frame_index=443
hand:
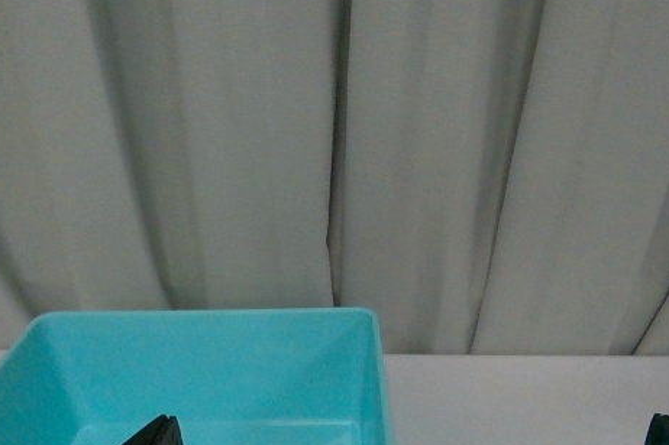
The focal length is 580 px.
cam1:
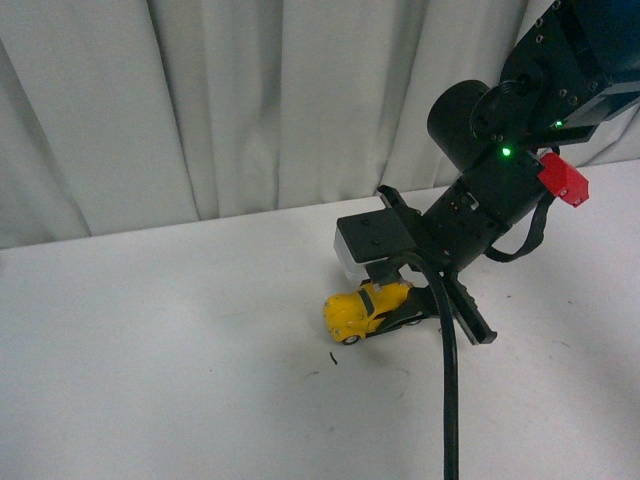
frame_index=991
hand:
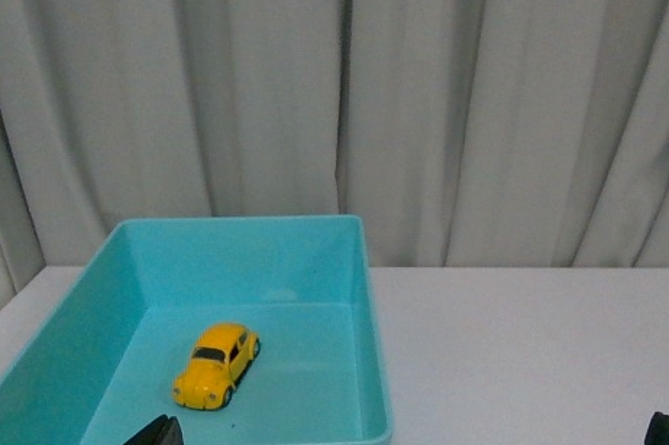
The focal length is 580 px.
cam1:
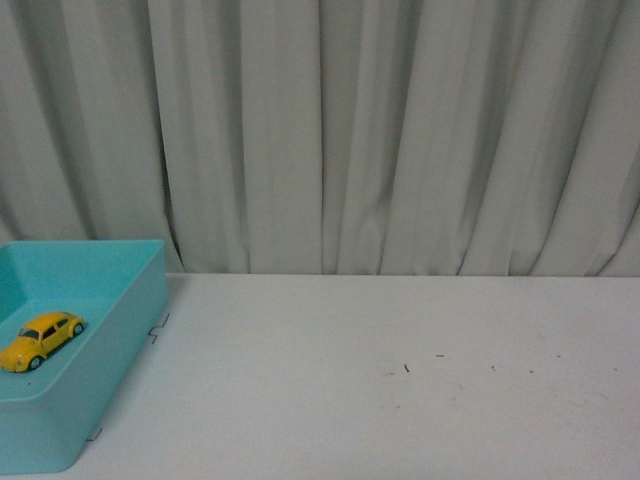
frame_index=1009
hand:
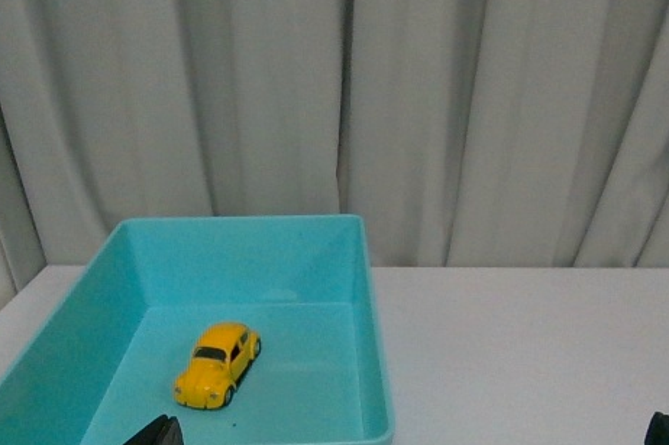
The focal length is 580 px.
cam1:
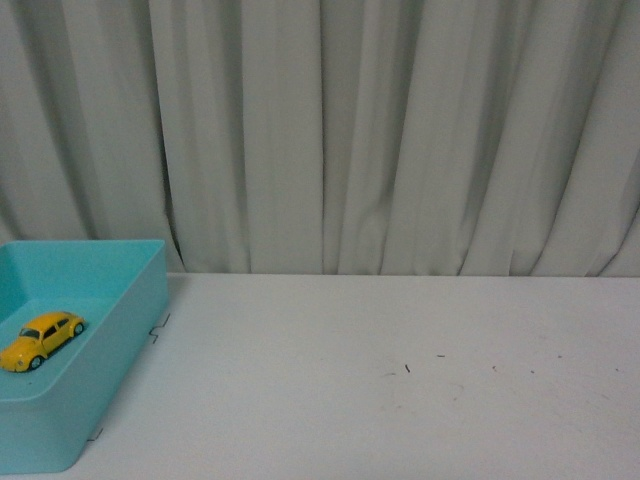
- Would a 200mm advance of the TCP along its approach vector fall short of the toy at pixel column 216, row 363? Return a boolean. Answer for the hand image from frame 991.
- true
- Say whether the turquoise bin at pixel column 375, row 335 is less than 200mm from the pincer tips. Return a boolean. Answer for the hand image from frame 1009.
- false
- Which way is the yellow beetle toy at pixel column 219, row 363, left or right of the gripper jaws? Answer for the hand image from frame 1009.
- left
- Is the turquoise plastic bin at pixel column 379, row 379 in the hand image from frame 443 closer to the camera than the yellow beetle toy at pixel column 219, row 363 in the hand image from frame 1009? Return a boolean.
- true
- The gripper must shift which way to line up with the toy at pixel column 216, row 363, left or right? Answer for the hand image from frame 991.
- left
